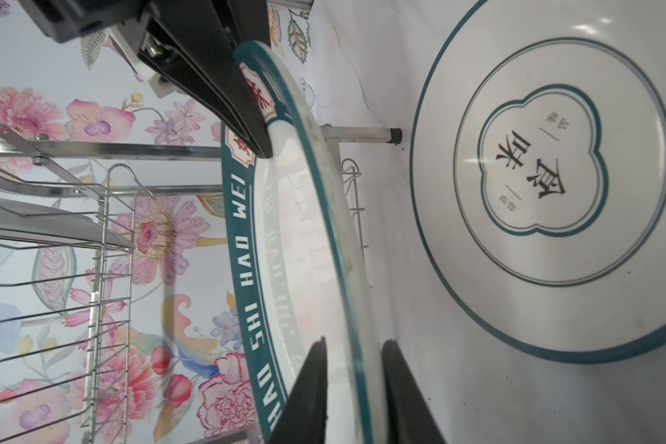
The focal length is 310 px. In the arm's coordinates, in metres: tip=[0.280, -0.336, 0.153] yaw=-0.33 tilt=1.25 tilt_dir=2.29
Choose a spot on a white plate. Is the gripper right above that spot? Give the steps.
White plate: pixel (597, 135)
Where the gripper would land: (618, 302)
Gap right in the picture ≈ -0.011 m
Gap up in the picture ≈ 0.075 m
Picture right, in the arm's axes = (cos(yaw), sin(yaw)) = (cos(-0.33), sin(-0.33)) = (0.946, -0.324)
Picture up, in the arm's axes = (-sin(yaw), cos(yaw)) = (0.324, 0.946)
Move = gap right × picture right + gap up × picture up = -0.011 × (0.946, -0.324) + 0.075 × (0.324, 0.946) = (0.014, 0.075) m
New position = tip + move = (0.280, -0.336) + (0.014, 0.075) = (0.294, -0.261) m
Distance to move = √(0.014² + 0.075²) = 0.076 m
Lined up (within 0.02 m)? 0.076 ≥ 0.02, so no
